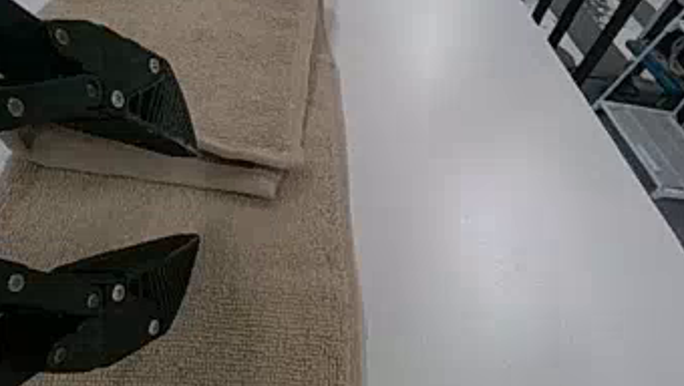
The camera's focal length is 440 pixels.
Operator: What depth would a depth sensor at the camera report for pixel column 479, row 165 (centimeters)? Just the number.
Robot: 29.4
Operator: Please report the distance between the lens and pixel column 99, row 37. (in centimeters) Just the number.
Robot: 14.2
Operator: Are the camera and pixel column 413, row 177 separated by more than 20 centimetres? Answer yes or no.
Robot: Yes.
Operator: Taking 30 centimetres as the threshold, is pixel column 419, row 288 beyond it from the camera? Answer yes or no.
Robot: No.
Operator: Say the depth of pixel column 558, row 286. (in centimeters) Just the number.
Robot: 23.9
Operator: Of the two, pixel column 216, row 65 and pixel column 407, row 286, which is closest to the camera?
Robot: pixel column 407, row 286
